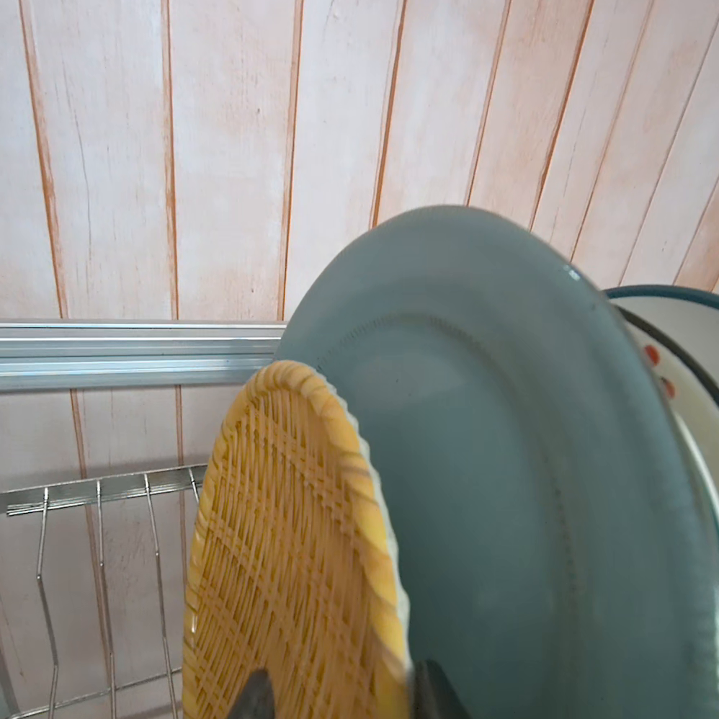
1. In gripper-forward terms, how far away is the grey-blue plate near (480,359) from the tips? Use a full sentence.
The gripper's remaining advance to be level with the grey-blue plate near (480,359) is 0.057 meters.
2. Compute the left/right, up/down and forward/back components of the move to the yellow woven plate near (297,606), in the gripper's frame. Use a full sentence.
The TCP reaches the yellow woven plate near (297,606) after a tool-frame translation of 0.015 meters to the left, 0.027 meters down and 0.043 meters forward.
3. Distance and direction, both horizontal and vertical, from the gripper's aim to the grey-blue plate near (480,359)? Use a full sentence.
Lining up the fingers on the grey-blue plate near (480,359) means moving them 0.035 meters to the right and 0.041 meters up.
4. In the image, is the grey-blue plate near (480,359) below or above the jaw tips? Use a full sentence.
The grey-blue plate near (480,359) appears above the jaw tips in the image.
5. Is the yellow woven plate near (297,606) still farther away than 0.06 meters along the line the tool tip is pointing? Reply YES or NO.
NO
